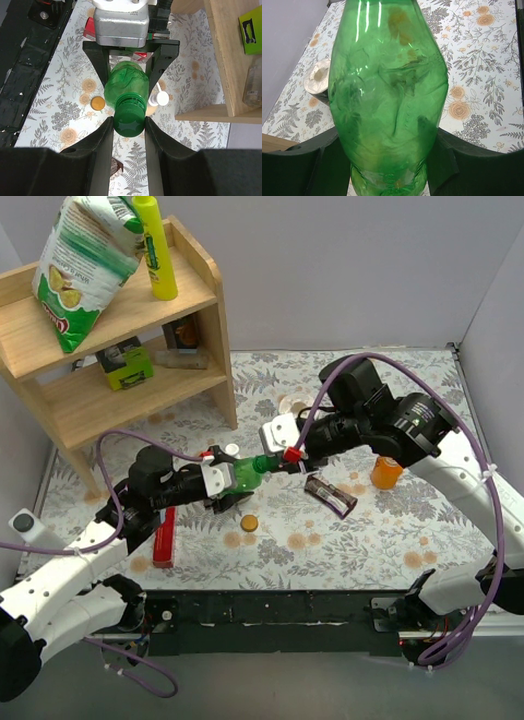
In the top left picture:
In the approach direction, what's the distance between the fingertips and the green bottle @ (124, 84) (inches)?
1.9 in
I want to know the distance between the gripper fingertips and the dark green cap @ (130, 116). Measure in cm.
1.6 cm
